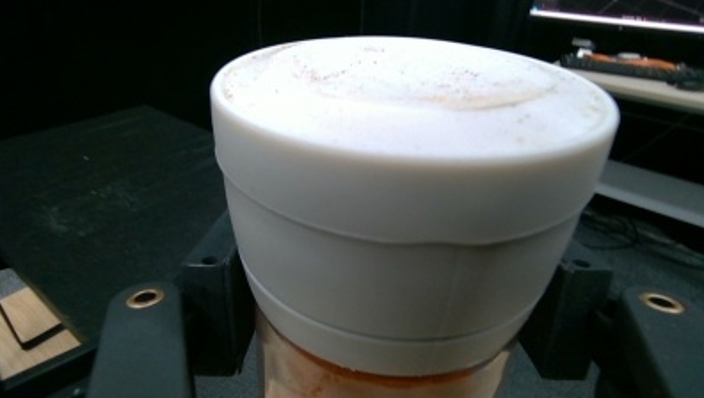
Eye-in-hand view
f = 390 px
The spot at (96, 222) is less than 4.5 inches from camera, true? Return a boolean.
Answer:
false
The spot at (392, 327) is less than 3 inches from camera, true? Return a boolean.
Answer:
true
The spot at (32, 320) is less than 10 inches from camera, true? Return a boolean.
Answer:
false
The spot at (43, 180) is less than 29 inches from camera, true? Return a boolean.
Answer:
true
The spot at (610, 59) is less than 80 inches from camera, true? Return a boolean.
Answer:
true
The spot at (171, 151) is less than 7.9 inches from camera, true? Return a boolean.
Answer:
false
